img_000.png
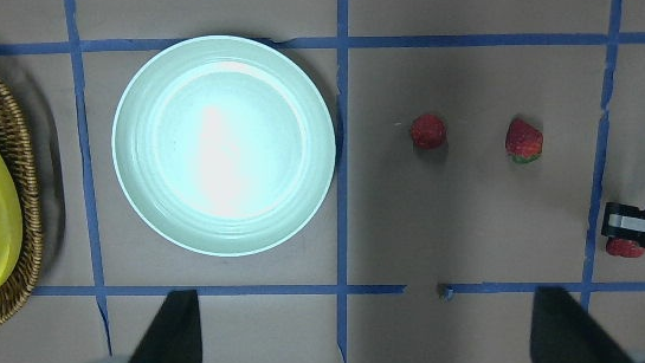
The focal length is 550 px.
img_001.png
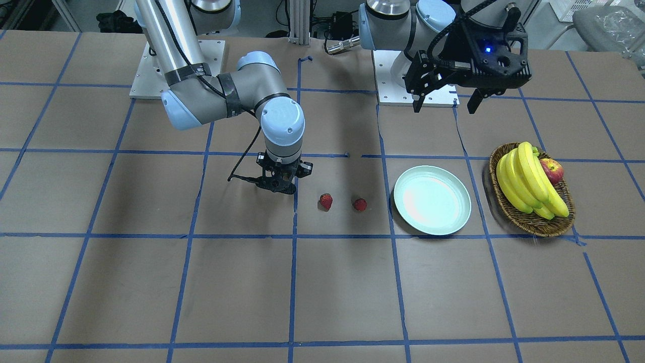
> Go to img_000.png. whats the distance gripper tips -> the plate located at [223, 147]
14.3 inches from the fingertips.
